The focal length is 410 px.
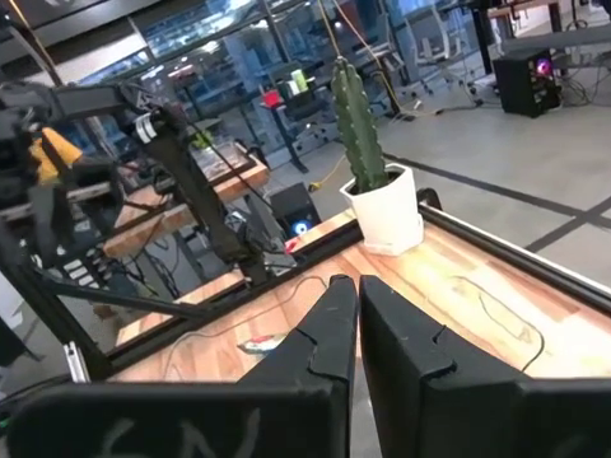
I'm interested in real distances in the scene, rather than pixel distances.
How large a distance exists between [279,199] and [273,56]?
2.990 meters

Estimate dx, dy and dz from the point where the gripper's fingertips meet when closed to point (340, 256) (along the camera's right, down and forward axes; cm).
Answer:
(6.0, 4.1, 77.9)

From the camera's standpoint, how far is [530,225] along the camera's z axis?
2.089m

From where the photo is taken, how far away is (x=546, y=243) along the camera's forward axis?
191.9cm

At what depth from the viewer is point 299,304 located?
0.794m

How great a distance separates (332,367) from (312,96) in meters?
4.611

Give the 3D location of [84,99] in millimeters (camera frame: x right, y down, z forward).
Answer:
(-292, -171, 559)

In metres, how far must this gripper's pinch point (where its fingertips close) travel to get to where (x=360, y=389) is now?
0.486

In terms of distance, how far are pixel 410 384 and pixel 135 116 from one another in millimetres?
704

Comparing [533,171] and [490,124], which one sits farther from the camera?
[490,124]

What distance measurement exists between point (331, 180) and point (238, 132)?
153.5 centimetres

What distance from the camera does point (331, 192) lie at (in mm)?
3593

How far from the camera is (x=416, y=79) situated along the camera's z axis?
201.91 inches

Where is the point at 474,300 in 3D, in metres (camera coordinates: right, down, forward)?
(0.253, 0.107, 0.609)

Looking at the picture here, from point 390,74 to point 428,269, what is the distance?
15.646 ft

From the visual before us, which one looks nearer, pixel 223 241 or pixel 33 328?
pixel 223 241

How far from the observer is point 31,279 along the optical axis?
75.4 centimetres

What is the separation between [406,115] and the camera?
4.646 m

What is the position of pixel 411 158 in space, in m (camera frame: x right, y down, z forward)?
(0.927, -0.614, 3.557)

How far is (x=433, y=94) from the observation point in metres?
4.942

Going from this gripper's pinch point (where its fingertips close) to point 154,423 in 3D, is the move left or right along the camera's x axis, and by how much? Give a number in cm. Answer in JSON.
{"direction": "left", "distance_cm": 2.8}

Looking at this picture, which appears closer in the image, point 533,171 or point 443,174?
point 533,171

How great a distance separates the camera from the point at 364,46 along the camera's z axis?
4.701 m

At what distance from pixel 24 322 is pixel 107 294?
11.782ft

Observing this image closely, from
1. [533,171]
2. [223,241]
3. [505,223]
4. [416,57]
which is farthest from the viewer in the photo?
[416,57]

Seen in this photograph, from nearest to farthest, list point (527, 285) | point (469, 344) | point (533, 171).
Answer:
1. point (469, 344)
2. point (527, 285)
3. point (533, 171)

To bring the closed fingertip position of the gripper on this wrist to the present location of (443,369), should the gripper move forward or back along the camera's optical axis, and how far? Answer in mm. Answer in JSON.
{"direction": "back", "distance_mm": 48}
